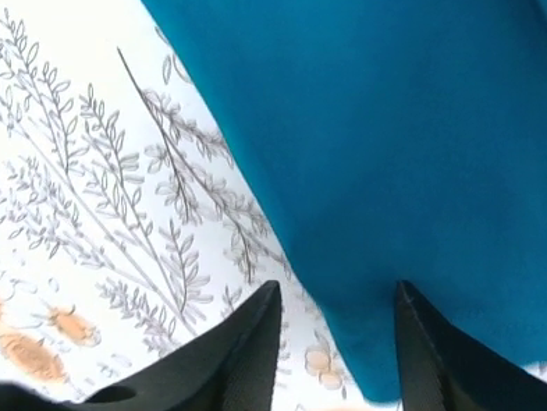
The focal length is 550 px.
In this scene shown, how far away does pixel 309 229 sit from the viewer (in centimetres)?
14.9

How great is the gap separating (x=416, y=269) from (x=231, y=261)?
0.193 feet

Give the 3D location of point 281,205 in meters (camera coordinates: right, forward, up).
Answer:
(0.003, 0.149, 0.000)

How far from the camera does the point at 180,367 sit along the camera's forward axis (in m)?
0.089

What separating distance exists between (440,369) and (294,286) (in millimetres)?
88

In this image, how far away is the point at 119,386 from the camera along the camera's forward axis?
0.082 metres

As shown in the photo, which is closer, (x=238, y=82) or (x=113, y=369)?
(x=238, y=82)

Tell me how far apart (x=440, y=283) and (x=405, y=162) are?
0.037 metres

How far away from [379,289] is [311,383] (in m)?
0.058

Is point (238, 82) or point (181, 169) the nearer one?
point (238, 82)

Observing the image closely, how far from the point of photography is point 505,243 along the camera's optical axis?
13.1 cm

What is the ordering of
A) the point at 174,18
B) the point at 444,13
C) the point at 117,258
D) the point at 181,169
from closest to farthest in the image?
the point at 444,13 < the point at 174,18 < the point at 181,169 < the point at 117,258

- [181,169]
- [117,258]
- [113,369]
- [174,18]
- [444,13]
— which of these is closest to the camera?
[444,13]

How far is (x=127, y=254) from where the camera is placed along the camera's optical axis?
188mm

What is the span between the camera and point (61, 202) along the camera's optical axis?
0.185 m

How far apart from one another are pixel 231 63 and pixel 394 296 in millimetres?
76

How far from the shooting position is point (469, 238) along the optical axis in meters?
0.134

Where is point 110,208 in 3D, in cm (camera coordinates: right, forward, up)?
(-5.1, 17.9, -0.1)

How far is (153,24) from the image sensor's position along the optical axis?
0.459 feet

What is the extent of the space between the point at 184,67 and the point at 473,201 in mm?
79

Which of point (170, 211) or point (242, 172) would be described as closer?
point (242, 172)

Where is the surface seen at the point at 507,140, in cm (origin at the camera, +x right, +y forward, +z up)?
(5.3, 11.9, 1.5)

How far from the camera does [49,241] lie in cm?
19.8
